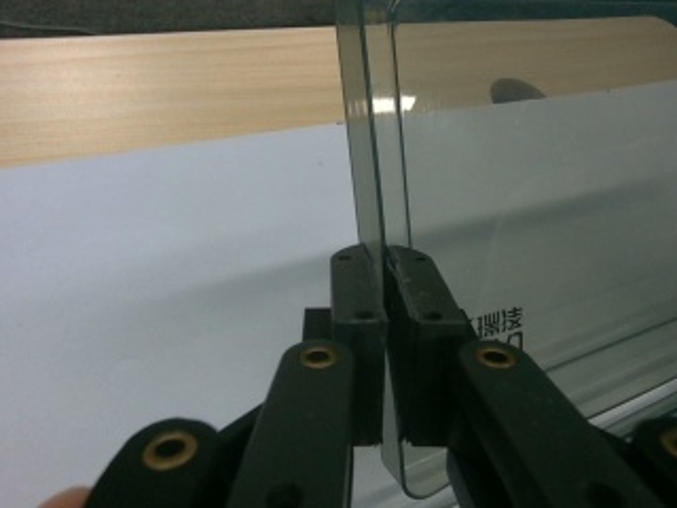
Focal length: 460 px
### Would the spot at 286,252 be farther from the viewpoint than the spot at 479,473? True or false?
True.

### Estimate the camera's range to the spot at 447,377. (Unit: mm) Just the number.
78

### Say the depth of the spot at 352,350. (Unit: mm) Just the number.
79

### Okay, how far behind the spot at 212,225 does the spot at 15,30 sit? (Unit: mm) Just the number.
881

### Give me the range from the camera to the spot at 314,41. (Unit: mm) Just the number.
287

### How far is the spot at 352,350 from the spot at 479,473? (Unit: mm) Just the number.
27

